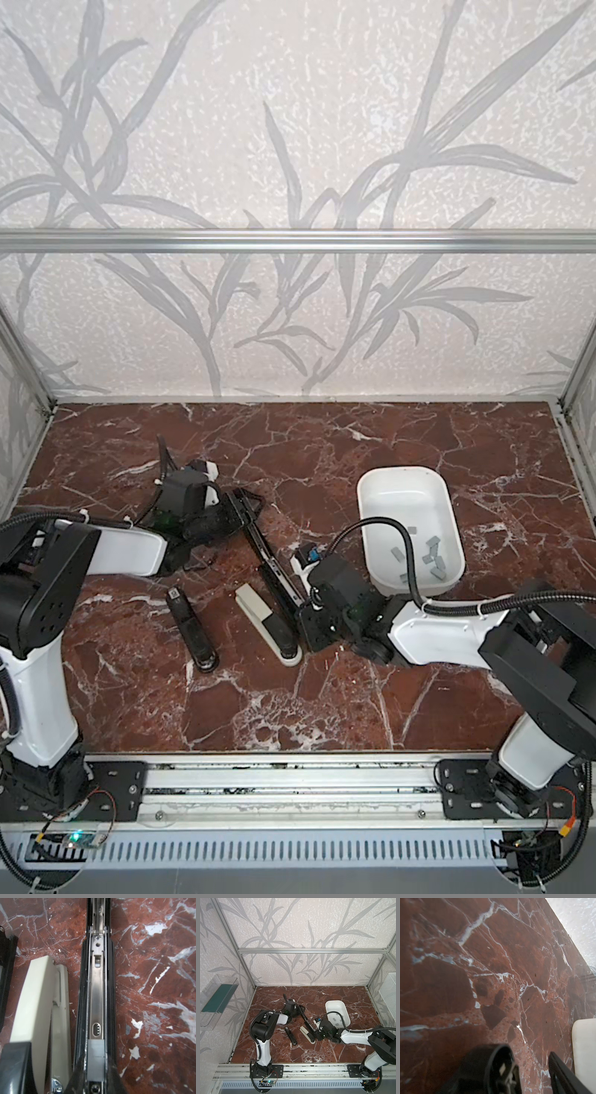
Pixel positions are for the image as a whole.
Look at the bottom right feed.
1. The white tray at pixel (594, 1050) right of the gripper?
yes
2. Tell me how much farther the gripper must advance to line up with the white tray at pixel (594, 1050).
8.1 centimeters
